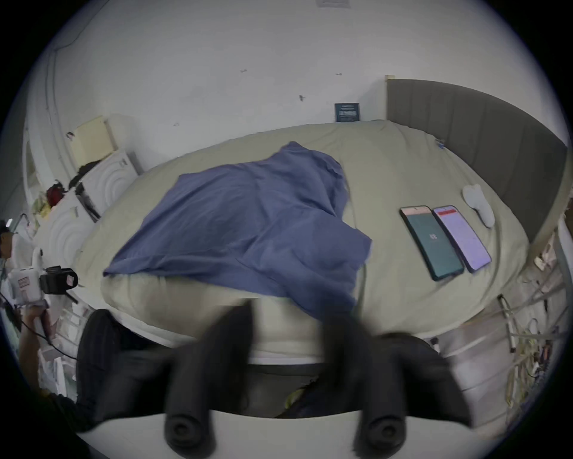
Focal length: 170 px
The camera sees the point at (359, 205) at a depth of 0.319m.
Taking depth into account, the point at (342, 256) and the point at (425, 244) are 0.151m apart.
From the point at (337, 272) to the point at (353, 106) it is 1.206m.
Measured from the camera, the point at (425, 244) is 0.220m away.
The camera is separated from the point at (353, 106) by 0.910m.
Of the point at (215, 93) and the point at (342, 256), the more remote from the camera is the point at (215, 93).
